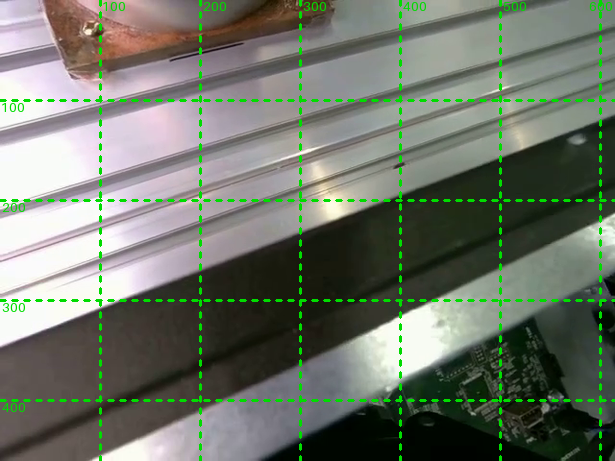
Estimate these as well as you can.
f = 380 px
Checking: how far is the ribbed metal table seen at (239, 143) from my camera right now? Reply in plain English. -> The depth of the ribbed metal table seen at (239, 143) is 21.7 centimetres.
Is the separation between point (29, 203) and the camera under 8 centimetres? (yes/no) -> no
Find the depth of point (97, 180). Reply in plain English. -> Point (97, 180) sits 19.6 centimetres from the camera.
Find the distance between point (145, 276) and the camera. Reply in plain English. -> Seen from the camera, point (145, 276) lies at a depth of 19.1 centimetres.
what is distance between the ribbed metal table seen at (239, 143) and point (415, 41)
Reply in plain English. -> Between the ribbed metal table seen at (239, 143) and point (415, 41), the distance is 14.0 centimetres.
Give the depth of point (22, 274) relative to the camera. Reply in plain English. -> From the viewpoint of this photo, point (22, 274) is 18.0 centimetres away.
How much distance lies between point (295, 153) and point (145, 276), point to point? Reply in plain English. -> Straight-line distance, point (295, 153) to point (145, 276): 10.6 centimetres.
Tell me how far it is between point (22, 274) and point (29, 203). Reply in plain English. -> In the real scene, point (22, 274) and point (29, 203) are separated by 3.5 centimetres, point to point.
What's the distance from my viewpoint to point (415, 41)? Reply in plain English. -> Point (415, 41) lies at roughly 25.3 centimetres from the camera.
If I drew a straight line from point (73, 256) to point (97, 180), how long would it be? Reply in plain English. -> distance from point (73, 256) to point (97, 180) is roughly 4.1 centimetres
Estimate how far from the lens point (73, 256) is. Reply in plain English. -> By my estimate, point (73, 256) is 18.7 centimetres from the camera.
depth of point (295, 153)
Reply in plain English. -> The distance from the camera to point (295, 153) is 22.2 centimetres.
